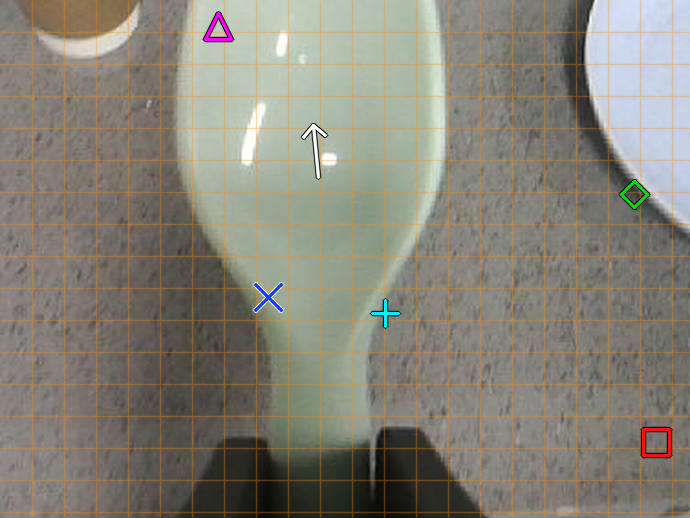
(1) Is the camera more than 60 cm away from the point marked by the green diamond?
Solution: No.
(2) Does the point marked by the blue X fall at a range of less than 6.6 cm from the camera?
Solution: No.
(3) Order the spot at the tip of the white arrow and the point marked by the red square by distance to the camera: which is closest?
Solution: The spot at the tip of the white arrow.
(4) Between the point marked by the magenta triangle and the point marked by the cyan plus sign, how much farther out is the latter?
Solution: 26.4 cm.
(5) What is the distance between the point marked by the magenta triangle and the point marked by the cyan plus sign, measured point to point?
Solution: 27.5 cm.
